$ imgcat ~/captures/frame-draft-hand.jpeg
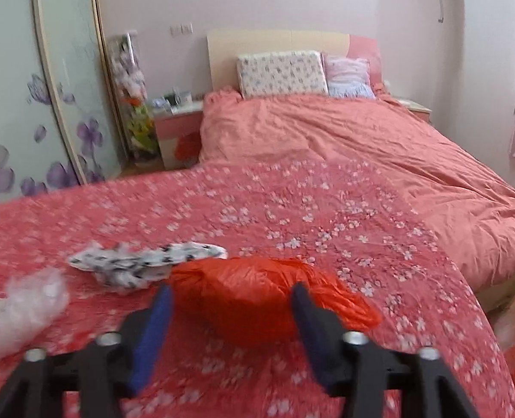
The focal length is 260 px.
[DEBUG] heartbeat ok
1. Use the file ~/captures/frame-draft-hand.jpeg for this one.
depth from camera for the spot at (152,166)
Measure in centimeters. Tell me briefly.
Somewhere near 210.3 centimetres.
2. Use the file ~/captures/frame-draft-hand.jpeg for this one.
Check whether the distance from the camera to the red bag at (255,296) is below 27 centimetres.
Yep.
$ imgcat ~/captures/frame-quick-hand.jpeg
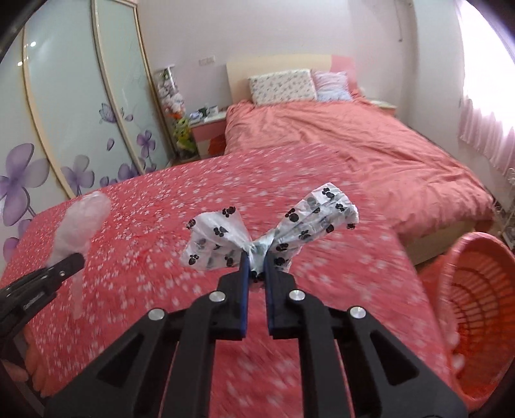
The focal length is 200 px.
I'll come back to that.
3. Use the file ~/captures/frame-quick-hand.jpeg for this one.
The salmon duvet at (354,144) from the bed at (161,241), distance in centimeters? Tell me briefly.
It comes to 106.6 centimetres.
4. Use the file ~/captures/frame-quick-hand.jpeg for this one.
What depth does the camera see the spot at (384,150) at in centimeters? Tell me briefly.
The camera is 88.7 centimetres from the spot at (384,150).
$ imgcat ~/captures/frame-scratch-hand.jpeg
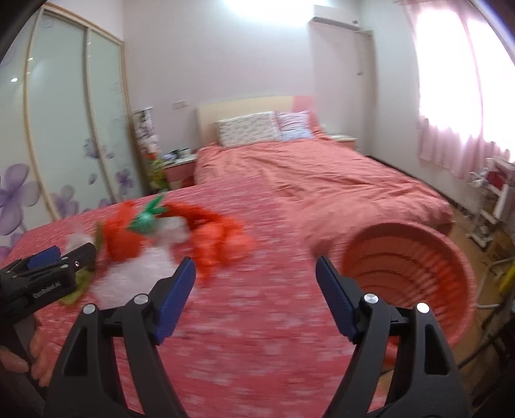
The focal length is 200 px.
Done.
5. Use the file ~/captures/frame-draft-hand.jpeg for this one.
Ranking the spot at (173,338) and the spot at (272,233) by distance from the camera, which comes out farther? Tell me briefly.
Looks like the spot at (272,233).
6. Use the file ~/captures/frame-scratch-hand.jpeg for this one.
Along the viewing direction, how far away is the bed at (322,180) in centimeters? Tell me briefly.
Roughly 115.5 centimetres from the viewpoint.
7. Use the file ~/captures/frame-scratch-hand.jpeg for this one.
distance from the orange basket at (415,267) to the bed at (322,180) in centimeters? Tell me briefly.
It comes to 90.0 centimetres.
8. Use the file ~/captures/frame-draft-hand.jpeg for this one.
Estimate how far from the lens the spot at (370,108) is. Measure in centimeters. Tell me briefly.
Somewhere near 163.0 centimetres.
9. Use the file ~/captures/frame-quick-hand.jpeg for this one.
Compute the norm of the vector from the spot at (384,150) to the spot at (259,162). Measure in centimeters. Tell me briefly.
Just about 89.7 centimetres.
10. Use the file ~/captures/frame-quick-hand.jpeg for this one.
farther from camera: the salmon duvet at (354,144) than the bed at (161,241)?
Yep.
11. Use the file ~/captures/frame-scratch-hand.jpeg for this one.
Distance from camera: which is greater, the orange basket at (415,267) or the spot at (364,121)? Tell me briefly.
Farther: the spot at (364,121)
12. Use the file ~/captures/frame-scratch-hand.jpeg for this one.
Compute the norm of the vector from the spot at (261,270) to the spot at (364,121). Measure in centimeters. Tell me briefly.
approx 328.7 centimetres
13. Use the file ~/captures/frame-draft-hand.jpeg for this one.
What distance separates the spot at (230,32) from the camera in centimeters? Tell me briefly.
About 177.3 centimetres.
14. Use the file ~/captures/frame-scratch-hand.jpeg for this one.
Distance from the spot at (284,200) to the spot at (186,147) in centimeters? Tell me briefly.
It's about 188.8 centimetres.
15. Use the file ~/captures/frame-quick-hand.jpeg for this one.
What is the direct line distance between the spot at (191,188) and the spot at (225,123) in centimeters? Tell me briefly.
Approximately 173.9 centimetres.
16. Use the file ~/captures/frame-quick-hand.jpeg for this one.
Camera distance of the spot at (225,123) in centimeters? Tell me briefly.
Approximately 185.1 centimetres.
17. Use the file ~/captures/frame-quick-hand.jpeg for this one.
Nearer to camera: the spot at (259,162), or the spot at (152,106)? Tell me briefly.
The spot at (259,162) is in front.
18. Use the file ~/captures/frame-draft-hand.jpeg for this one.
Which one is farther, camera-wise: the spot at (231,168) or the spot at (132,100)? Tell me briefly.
I'd go with the spot at (132,100).
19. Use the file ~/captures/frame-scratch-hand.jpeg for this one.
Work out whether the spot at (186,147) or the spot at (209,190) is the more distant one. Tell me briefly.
It would be the spot at (186,147).
